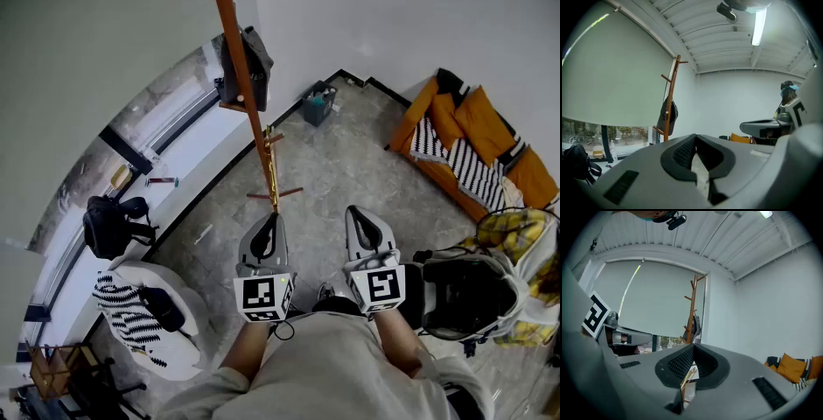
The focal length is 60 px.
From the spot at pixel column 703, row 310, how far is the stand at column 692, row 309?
Just about 0.88 metres.

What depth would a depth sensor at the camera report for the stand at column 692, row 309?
The depth is 0.54 metres.

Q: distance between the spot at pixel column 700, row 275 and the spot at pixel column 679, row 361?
Straight line: 1.81 metres.

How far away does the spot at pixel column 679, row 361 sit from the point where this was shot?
It's roughly 0.06 metres from the lens.

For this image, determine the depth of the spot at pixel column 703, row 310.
Roughly 1.39 metres.

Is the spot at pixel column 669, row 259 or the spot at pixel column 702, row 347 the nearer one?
The closer one is the spot at pixel column 702, row 347.

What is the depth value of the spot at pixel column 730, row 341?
1.29 metres or so.

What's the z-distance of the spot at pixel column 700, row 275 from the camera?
It's 1.50 metres away.

